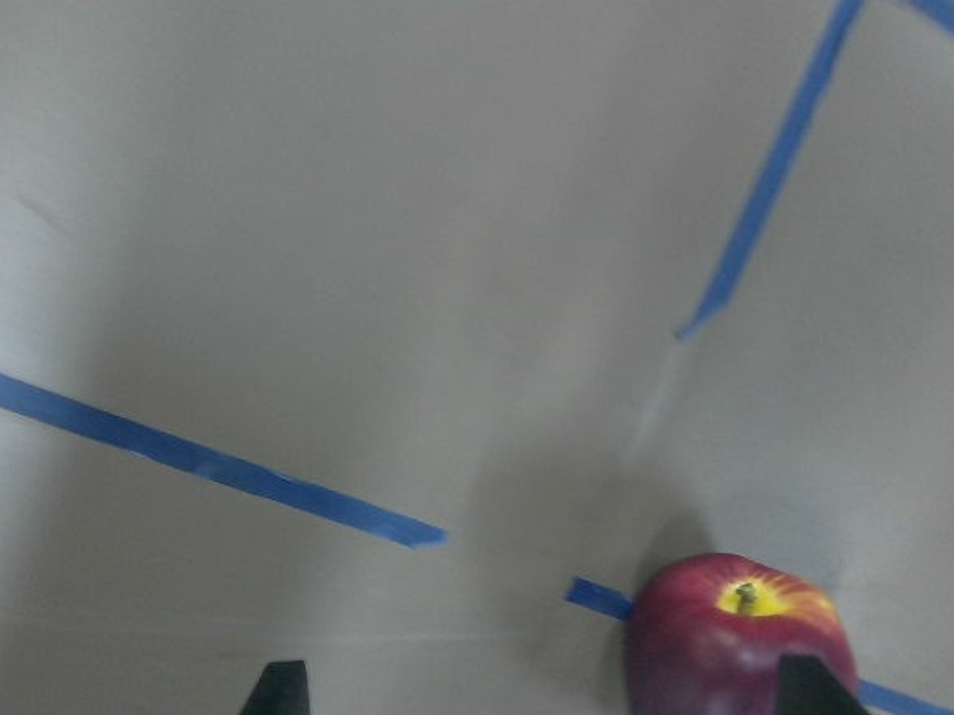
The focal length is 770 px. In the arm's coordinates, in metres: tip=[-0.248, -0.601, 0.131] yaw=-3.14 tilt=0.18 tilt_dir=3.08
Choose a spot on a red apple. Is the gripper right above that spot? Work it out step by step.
Red apple: pixel (761, 610)
Spot straight below the gripper: (449, 507)
Gap right in the picture ≈ 0.125 m
Gap up in the picture ≈ -0.048 m
Picture right, in the arm's axes = (cos(yaw), sin(yaw)) = (cos(-3.14), sin(-3.14)) = (-1.000, -0.002)
Picture up, in the arm's axes = (-sin(yaw), cos(yaw)) = (0.002, -1.000)
Move = gap right × picture right + gap up × picture up = 0.125 × (-1.000, -0.002) + (-0.048) × (0.002, -1.000) = (-0.125, 0.048) m
Target = tip + move = (-0.248, -0.601) + (-0.125, 0.048) = (-0.373, -0.553) m
Distance to move = √((-0.125)² + 0.048²) = 0.134 m
Lined up (within 0.02 m)? 0.134 ≥ 0.02, so no
